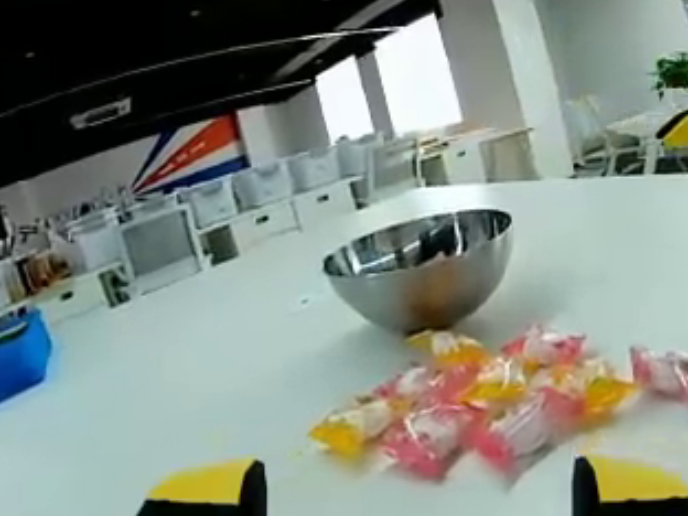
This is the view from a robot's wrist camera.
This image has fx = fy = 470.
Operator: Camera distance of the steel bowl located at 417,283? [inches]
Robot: 15.2 inches
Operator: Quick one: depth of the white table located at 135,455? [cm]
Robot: 37.9 centimeters
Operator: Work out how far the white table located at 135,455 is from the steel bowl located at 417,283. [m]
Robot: 0.309 meters
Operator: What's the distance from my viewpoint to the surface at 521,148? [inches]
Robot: 149.0 inches
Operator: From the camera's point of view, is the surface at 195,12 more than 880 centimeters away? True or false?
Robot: False
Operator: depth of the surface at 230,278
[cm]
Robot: 99.7 centimeters
